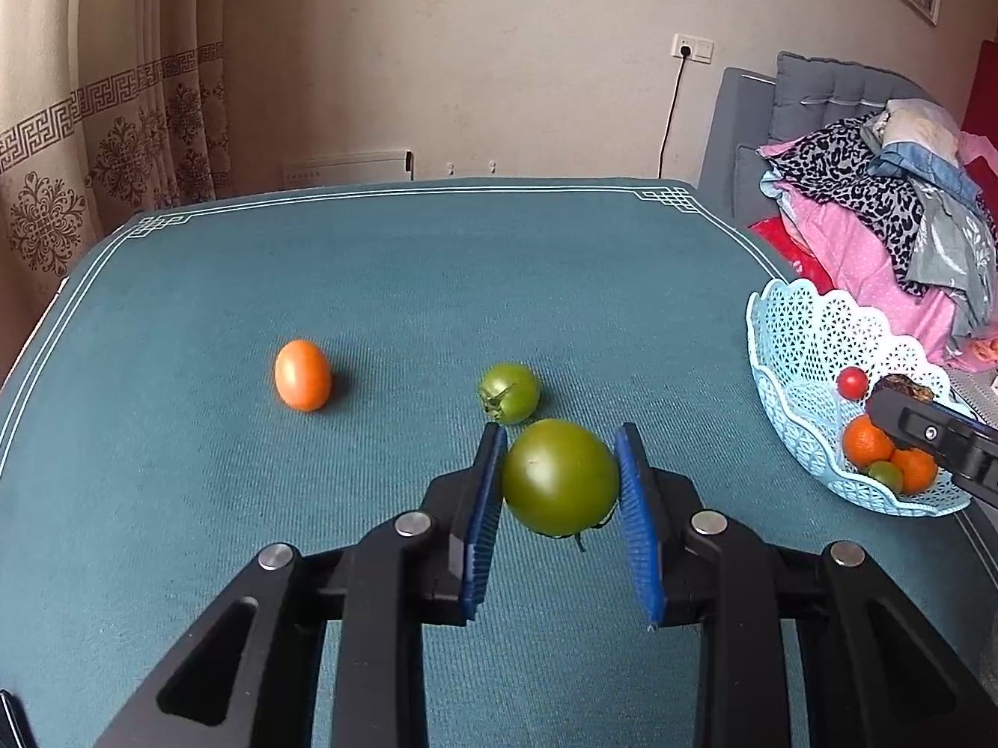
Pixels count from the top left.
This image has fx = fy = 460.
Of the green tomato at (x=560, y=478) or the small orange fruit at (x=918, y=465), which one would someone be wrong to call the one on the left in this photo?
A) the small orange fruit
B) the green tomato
A)
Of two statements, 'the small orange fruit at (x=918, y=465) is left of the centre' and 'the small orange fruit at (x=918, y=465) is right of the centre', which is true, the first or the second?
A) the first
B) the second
B)
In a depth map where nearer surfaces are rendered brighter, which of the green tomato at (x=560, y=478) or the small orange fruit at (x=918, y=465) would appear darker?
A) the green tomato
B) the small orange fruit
B)
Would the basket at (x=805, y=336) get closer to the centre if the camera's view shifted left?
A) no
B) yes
A)
